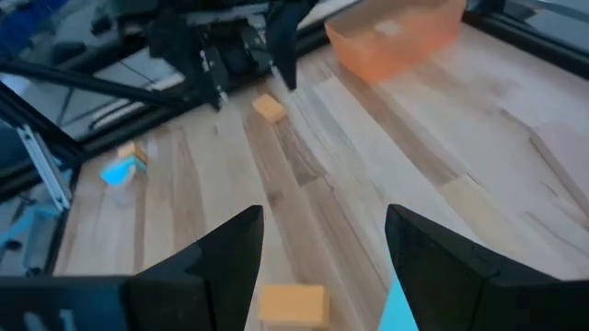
(1) More than 54 cm between the camera and the spot at 106,54?
Solution: Yes
(2) Where along the depth axis is the spot at 112,217, counting from the camera? I need it in cm. No need to be exact. Answer in a sentence.
Solution: The distance from the camera to the spot at 112,217 comes out to 45 cm.
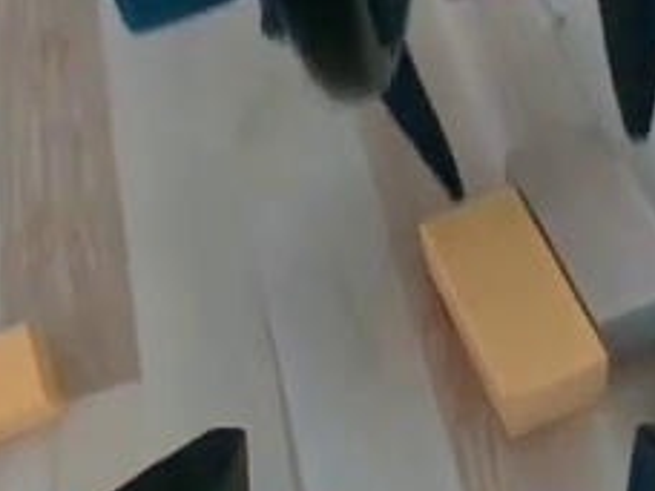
(3) More than 23 cm between the camera and the spot at 504,107?
Solution: Yes
(4) Where along the depth axis is the spot at 570,317, counting from the camera? I need it in cm. No need to be exact. Answer in a sentence.
Solution: The distance from the camera to the spot at 570,317 comes out to 24 cm.
